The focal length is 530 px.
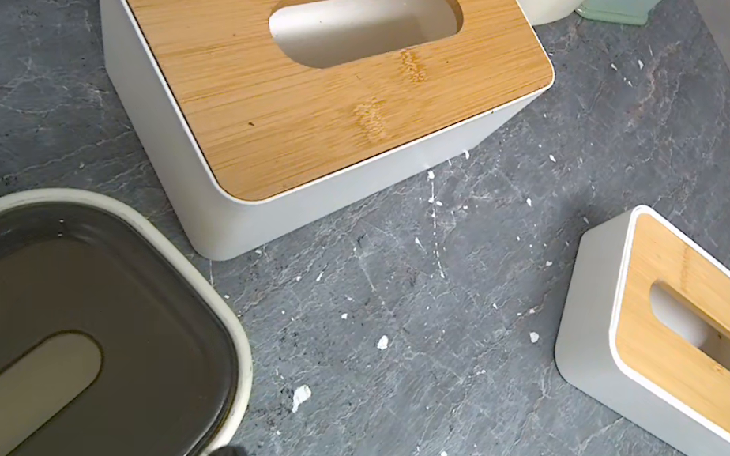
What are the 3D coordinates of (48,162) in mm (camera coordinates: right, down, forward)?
(-145, -32, 305)

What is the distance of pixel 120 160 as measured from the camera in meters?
0.32

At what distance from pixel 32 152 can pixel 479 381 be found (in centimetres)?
26.2

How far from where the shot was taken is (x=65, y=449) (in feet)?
0.71

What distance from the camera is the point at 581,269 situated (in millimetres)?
382

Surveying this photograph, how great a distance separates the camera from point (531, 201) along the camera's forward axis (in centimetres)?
40.1

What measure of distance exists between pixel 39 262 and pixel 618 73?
1.564ft

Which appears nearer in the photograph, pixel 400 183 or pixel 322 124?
pixel 322 124

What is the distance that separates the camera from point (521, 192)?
1.310 ft

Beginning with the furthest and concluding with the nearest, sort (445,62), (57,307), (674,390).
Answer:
(674,390)
(445,62)
(57,307)

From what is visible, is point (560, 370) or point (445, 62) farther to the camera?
point (560, 370)

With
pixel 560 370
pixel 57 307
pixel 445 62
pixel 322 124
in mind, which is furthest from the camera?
pixel 560 370

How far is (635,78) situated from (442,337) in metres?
0.35

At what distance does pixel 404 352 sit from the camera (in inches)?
13.13

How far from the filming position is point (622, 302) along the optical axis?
0.33 metres

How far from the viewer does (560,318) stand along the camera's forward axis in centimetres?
37.7

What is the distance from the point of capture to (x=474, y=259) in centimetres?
36.7

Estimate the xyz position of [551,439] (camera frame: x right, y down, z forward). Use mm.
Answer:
(126, 133, 348)

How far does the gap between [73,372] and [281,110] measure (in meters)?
0.12

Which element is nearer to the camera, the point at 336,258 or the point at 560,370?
the point at 336,258

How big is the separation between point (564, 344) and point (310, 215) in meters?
0.19

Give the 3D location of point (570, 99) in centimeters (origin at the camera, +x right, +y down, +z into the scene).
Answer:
(18.7, -11.0, 45.2)

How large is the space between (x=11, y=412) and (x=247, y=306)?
0.367ft
